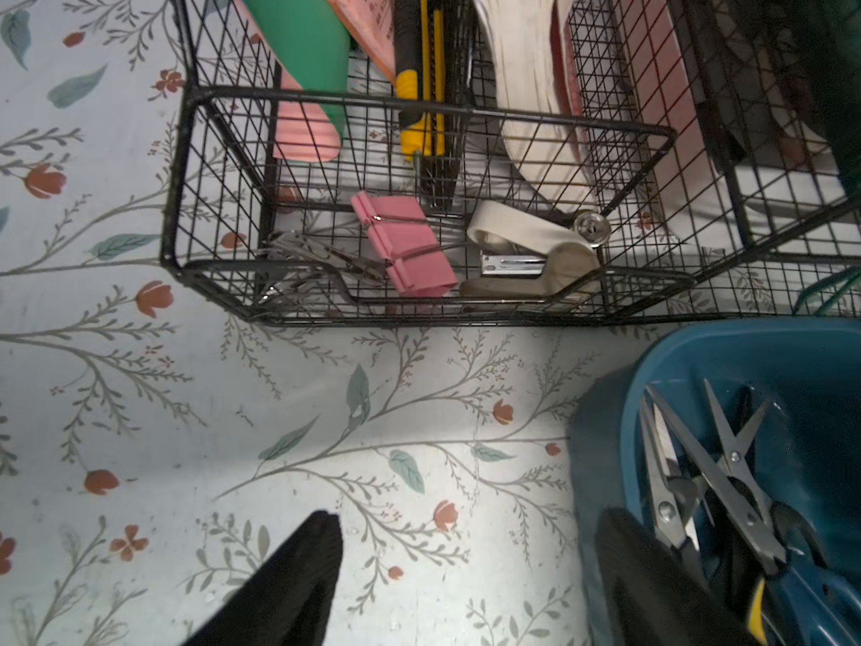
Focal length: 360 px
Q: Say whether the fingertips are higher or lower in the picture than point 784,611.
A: higher
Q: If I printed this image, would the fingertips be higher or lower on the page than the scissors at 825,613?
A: higher
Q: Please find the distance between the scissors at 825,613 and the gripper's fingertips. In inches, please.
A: around 7 in
